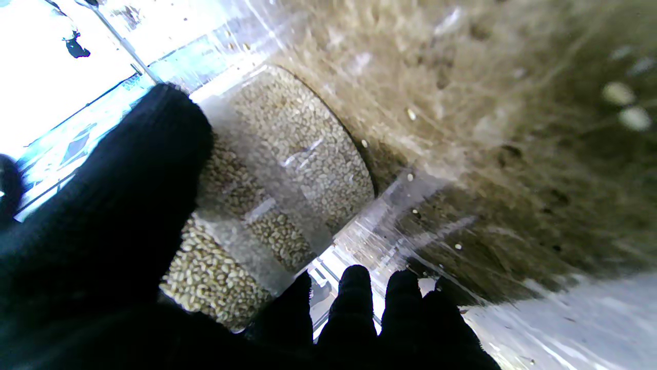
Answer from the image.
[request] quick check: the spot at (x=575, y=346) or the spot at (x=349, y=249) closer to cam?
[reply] the spot at (x=575, y=346)
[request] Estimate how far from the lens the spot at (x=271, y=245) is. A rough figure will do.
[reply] about 92 millimeters
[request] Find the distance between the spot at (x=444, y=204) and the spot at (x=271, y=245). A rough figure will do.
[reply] about 56 millimeters
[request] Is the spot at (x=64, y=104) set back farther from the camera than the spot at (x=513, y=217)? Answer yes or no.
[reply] yes
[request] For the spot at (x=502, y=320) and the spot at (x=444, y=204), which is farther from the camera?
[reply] the spot at (x=502, y=320)
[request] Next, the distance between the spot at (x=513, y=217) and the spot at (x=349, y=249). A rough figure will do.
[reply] about 195 millimeters
